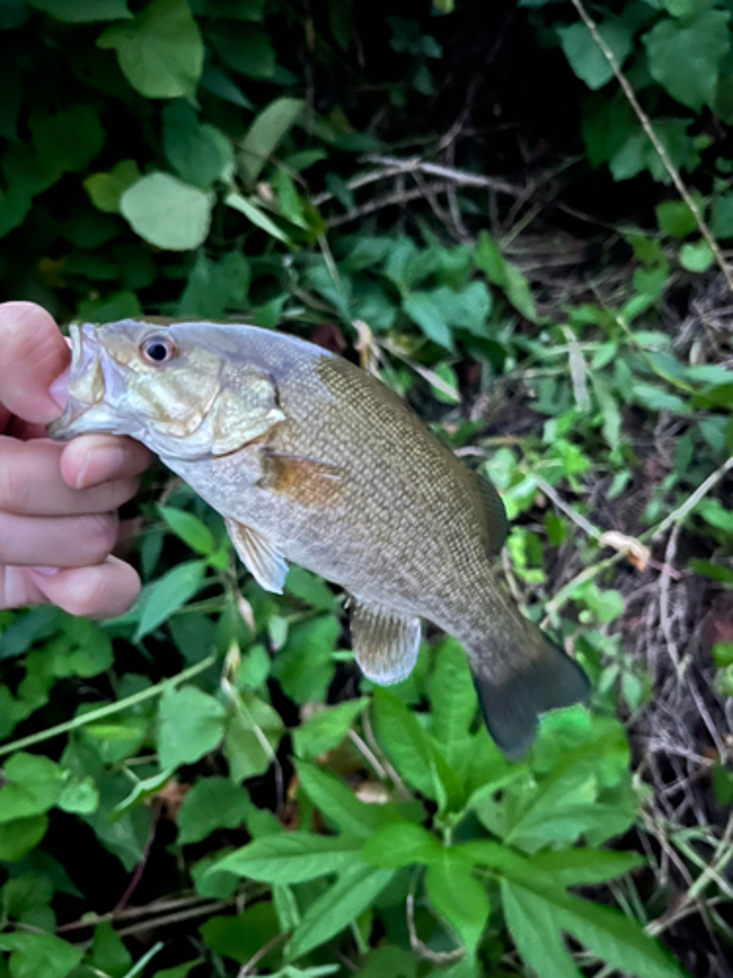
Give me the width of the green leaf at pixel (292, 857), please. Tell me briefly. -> The true width of the green leaf at pixel (292, 857) is 0.7 in.
